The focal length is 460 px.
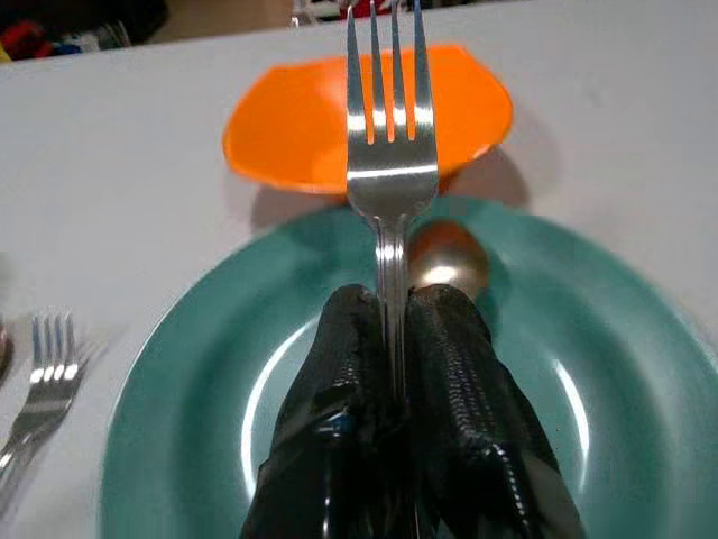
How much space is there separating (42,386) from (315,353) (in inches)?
8.41

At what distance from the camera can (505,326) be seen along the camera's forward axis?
19.6 centimetres

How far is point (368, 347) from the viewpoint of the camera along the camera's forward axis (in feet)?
0.244

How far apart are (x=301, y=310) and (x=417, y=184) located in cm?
12.2

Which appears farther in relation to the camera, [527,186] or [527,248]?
[527,186]

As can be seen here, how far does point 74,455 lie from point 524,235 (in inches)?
8.77

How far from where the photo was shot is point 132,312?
252 mm

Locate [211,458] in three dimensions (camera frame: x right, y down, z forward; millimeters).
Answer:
(-58, 77, 179)

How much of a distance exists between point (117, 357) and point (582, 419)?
21.6 cm

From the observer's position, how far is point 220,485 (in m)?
0.173

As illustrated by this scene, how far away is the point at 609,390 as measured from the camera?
0.166 meters

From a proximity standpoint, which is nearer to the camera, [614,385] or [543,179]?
[614,385]

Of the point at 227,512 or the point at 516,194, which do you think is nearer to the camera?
the point at 227,512

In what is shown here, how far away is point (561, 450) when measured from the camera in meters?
0.160

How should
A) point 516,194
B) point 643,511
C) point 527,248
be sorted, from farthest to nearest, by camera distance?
point 516,194 > point 527,248 > point 643,511

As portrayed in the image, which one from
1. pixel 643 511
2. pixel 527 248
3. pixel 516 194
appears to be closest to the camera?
pixel 643 511

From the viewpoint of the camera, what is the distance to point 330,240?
0.766 feet

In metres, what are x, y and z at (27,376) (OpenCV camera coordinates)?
(-0.169, 0.057, 0.230)

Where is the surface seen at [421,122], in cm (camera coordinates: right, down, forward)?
(1.8, -4.0, 12.5)

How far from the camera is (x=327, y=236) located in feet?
0.768

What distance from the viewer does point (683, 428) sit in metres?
0.145

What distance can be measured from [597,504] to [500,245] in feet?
0.358

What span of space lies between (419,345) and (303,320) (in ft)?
0.486
